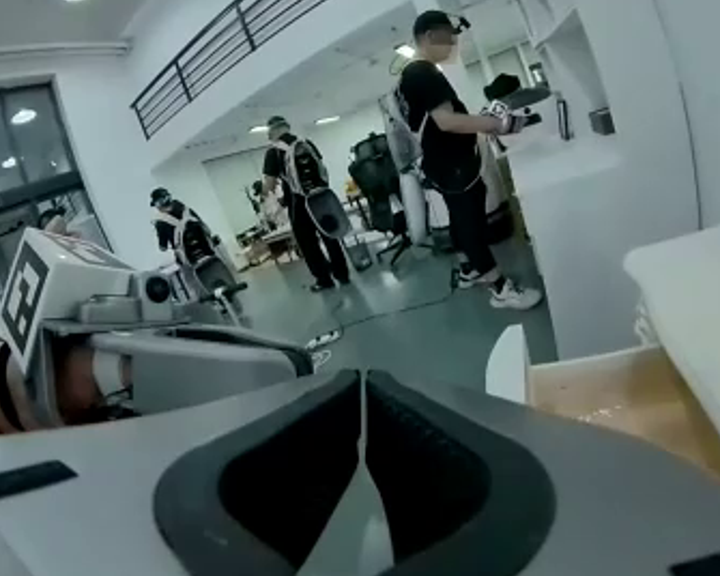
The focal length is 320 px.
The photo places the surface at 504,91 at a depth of 7.2 ft.
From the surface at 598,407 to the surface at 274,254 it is 14.1 ft.
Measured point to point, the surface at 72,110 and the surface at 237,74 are 9.7 ft apart.
